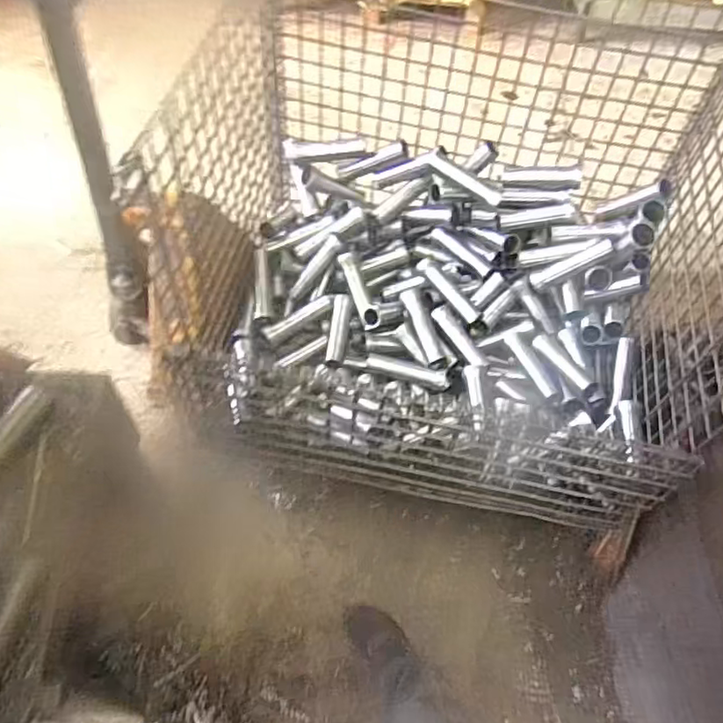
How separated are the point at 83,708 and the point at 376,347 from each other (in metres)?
0.98

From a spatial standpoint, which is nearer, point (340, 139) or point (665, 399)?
point (665, 399)

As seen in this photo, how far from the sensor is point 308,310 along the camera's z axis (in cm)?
148.6

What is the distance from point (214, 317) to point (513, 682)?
102.4 centimetres

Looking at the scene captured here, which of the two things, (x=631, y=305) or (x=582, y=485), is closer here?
(x=582, y=485)

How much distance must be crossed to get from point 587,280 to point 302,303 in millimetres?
678

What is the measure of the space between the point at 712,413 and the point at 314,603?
2.933 feet

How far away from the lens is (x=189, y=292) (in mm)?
1150

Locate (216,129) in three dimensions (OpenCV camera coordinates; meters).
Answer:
(-0.259, -0.408, 1.143)

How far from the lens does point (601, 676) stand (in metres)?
1.22

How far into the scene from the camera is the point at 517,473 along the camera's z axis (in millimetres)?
1219

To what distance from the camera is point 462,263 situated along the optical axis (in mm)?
1509

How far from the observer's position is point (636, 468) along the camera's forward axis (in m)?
1.11

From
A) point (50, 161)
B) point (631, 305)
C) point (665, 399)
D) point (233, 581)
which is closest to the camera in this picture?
point (665, 399)

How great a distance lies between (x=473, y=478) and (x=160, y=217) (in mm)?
782

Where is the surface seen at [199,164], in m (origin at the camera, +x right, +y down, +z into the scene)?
(-0.279, -0.332, 1.094)

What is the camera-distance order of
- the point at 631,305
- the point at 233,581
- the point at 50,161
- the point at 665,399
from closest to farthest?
the point at 665,399 → the point at 233,581 → the point at 631,305 → the point at 50,161

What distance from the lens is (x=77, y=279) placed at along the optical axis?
187.0 centimetres

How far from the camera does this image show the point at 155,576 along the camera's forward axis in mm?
1246

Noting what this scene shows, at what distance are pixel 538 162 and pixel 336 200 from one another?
0.50 metres

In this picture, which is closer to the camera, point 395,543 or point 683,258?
point 683,258

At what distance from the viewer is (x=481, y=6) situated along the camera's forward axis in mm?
2564

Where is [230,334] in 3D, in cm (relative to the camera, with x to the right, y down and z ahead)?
(-30.7, -5.6, 143.4)
